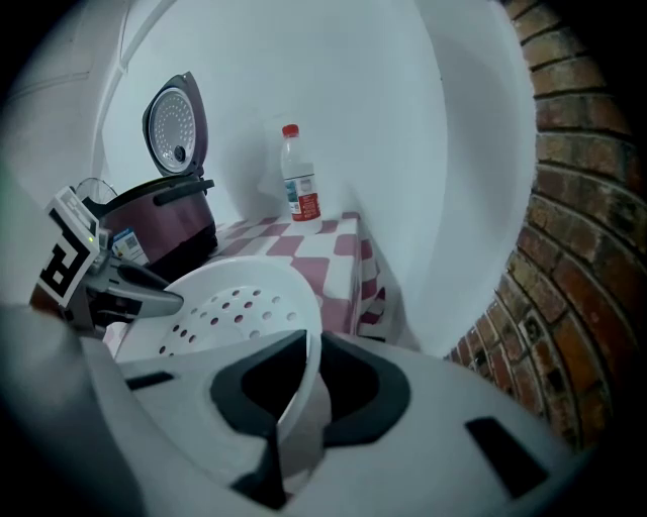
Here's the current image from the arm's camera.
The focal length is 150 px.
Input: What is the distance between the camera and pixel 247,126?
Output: 35.6 cm.
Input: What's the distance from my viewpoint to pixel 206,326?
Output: 15.7 cm.
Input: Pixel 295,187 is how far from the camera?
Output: 27.8 cm.
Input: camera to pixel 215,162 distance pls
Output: 43.7 cm.
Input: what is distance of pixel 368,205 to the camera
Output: 40.6 cm.
